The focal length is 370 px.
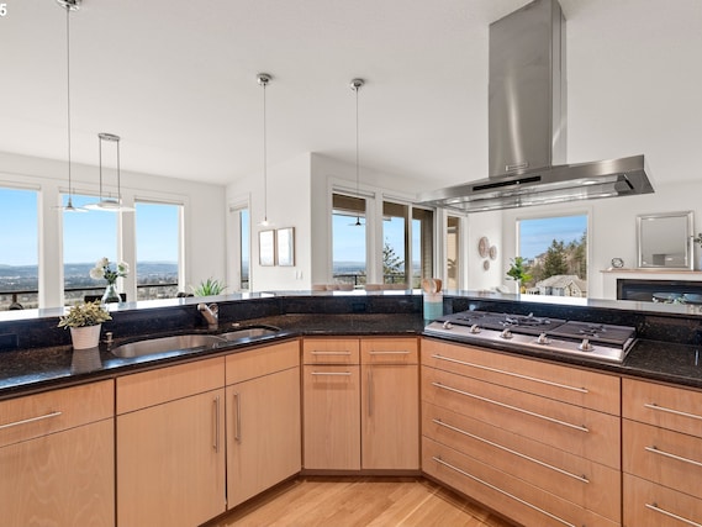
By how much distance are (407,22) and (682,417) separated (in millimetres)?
2162

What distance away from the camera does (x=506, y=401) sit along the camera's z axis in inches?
68.3

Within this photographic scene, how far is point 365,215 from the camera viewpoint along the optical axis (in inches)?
211

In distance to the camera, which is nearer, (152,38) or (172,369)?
(172,369)

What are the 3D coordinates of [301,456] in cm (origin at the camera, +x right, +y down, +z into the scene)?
(-29, 111, 213)

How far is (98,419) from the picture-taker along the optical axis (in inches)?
54.4

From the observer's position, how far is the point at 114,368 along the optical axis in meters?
1.41

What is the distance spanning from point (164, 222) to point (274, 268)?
2.10m

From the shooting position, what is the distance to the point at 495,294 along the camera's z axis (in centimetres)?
265

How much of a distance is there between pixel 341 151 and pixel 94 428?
12.4ft

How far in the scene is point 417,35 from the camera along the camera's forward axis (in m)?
2.15

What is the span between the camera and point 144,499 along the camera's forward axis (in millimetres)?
1516

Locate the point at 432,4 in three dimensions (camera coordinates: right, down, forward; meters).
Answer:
(0.41, -1.31, 1.88)

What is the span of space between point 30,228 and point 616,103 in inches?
254

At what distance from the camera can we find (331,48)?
90.0 inches

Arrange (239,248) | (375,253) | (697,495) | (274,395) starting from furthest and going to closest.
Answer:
(239,248) > (375,253) > (274,395) > (697,495)

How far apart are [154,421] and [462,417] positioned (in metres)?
1.45

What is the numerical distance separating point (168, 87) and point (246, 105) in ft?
1.99

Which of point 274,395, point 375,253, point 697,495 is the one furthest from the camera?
point 375,253

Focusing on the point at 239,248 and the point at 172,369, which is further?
the point at 239,248

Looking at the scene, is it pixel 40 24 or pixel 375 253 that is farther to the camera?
pixel 375 253

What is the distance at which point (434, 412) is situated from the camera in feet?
6.69

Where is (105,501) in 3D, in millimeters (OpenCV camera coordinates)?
(-945, 916, 1406)
